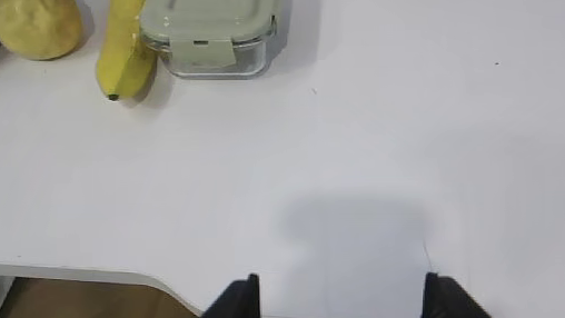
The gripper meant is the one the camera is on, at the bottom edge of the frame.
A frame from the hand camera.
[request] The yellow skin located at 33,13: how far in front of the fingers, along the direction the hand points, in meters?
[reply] 0.365 meters
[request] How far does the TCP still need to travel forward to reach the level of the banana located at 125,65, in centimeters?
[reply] 33.0 centimeters
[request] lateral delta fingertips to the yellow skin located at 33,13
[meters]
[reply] left by 0.234 meters
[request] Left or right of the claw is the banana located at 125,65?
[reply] left
